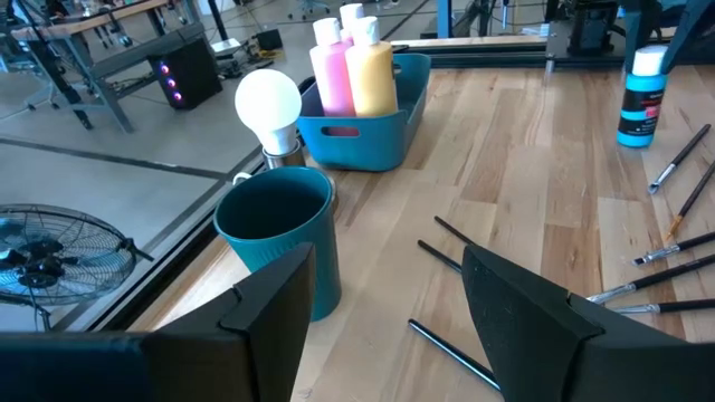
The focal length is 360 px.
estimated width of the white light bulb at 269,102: 2.1 in
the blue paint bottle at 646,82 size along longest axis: 4.0 in
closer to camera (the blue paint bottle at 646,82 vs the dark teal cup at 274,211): the dark teal cup
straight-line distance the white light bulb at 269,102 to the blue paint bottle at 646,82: 14.4 in
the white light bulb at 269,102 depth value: 12.2 in
